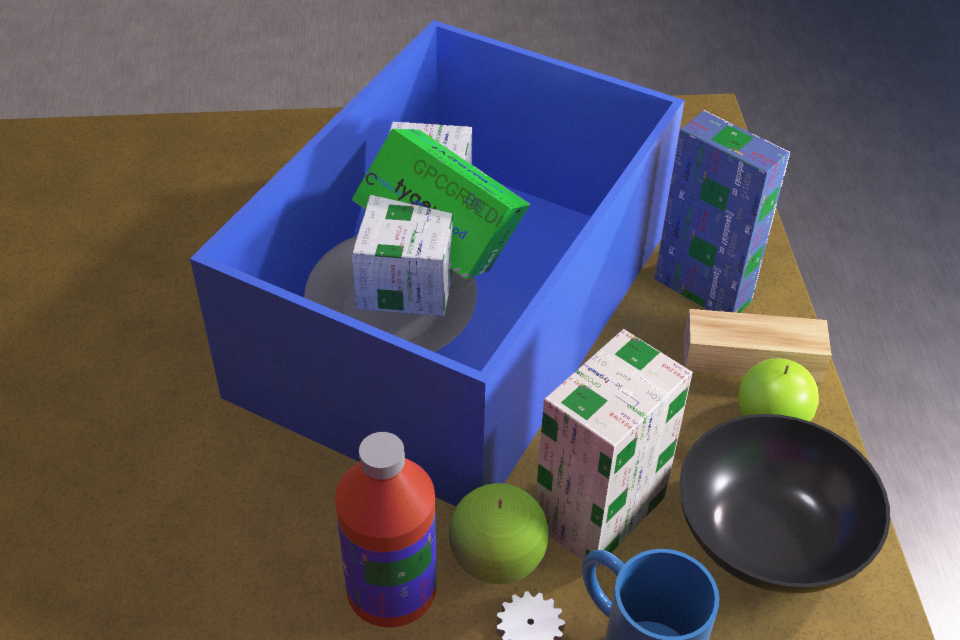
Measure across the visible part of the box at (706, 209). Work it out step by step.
Real size ~ 9.4 cm
Edge pixels: (668, 200), (770, 226)
Size in pixels = sqrt((770 - 668)**2 + (226 - 200)**2) = 105 px
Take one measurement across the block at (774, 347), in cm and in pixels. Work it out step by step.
Real size ~ 12.8 cm
Edge pixels: (684, 339), (830, 352)
Size in pixels = sqrt((830 - 684)**2 + (352 - 339)**2) = 147 px
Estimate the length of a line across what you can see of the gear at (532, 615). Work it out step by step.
Real size ~ 4.8 cm
Edge pixels: (497, 615), (561, 615)
Size in pixels = 561 - 497 = 64 px
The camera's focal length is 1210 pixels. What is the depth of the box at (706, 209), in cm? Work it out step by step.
Depth = focal length * real size / size in pixels = 1210 * 9.4 / 105 = 108.3 cm
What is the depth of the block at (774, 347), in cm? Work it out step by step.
Depth = focal length * real size / size in pixels = 1210 * 12.8 / 147 = 105.4 cm
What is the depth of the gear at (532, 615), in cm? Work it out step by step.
Depth = focal length * real size / size in pixels = 1210 * 4.8 / 64 = 90.8 cm
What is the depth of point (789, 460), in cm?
100.2
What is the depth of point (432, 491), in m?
0.848
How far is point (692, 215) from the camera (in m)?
1.087
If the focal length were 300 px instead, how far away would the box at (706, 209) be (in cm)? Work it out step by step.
Depth = focal length * real size / size in pixels = 300 * 9.4 / 105 = 26.9 cm
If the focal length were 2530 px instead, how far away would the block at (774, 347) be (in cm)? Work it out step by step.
Depth = focal length * real size / size in pixels = 2530 * 12.8 / 147 = 220.3 cm
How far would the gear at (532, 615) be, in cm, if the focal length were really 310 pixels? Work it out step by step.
Depth = focal length * real size / size in pixels = 310 * 4.8 / 64 = 23.2 cm
